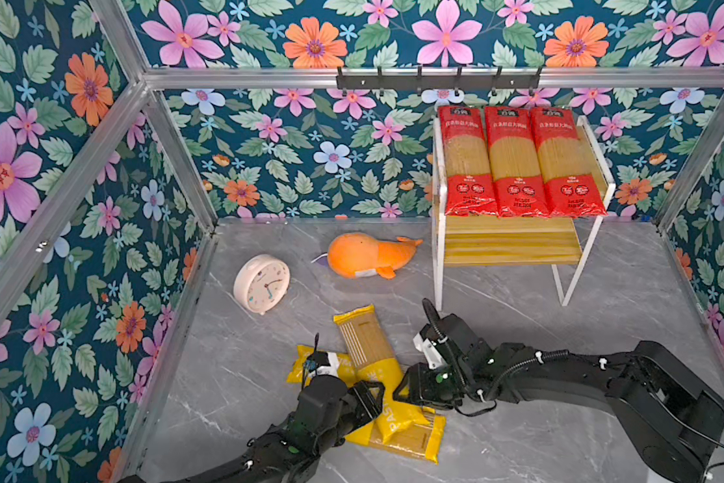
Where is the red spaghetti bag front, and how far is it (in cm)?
(470, 191), 77.5 cm
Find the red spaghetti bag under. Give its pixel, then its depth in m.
(513, 146), 0.854 m
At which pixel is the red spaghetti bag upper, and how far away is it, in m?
(574, 187), 0.778 m
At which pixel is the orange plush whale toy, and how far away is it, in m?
(356, 254), 1.068 m
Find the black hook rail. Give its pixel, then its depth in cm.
(378, 82), 93.8 cm
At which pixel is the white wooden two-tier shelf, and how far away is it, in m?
(563, 244), 0.972 m
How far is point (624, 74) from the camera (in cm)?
95.5
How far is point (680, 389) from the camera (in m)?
0.509
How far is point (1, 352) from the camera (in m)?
0.668
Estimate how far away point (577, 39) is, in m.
0.905
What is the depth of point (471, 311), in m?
1.060
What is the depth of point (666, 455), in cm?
49.1
